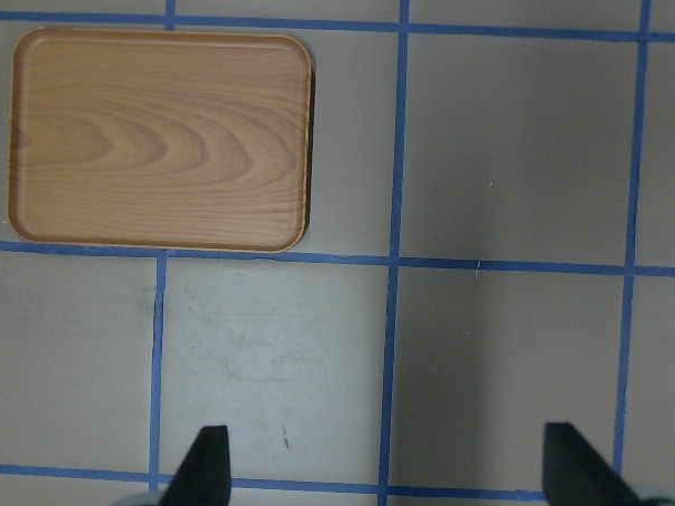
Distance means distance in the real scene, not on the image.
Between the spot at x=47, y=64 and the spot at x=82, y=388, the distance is 34.0 centimeters.
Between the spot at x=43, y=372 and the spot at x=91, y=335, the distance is 6.5 centimeters.
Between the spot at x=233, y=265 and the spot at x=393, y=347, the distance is 18.7 centimeters.
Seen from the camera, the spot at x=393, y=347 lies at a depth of 53.3 centimeters.
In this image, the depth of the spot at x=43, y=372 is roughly 54.6 centimeters.
